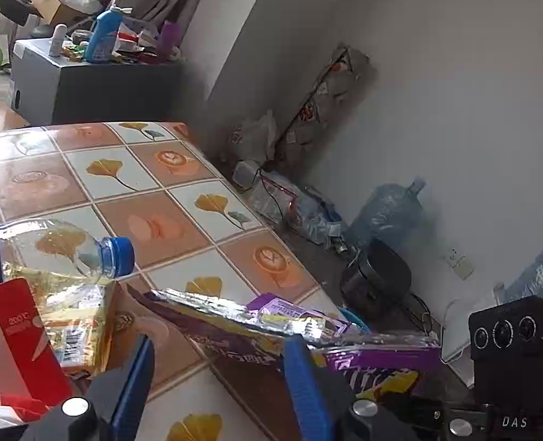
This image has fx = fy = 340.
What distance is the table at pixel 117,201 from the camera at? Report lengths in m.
0.328 m
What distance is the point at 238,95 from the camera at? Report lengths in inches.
54.7 in
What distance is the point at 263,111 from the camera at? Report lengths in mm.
1604 mm
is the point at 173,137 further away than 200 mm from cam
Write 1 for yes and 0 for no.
1
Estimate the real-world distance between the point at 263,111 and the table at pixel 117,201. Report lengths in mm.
1382 mm
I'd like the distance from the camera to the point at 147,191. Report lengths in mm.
365 mm
